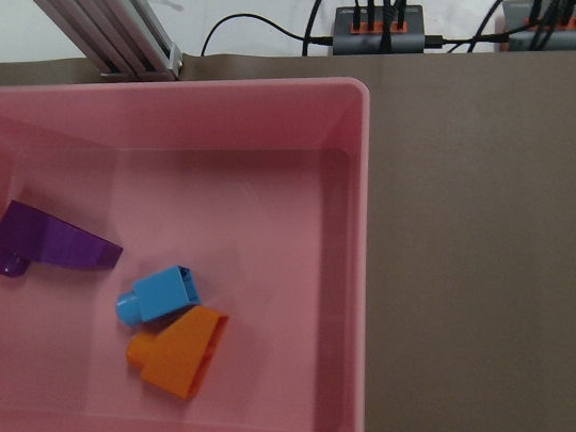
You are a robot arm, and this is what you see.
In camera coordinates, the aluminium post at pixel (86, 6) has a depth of 13.1 in.
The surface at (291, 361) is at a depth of 14.7 in.
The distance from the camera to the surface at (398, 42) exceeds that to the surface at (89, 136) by 3.8 in.
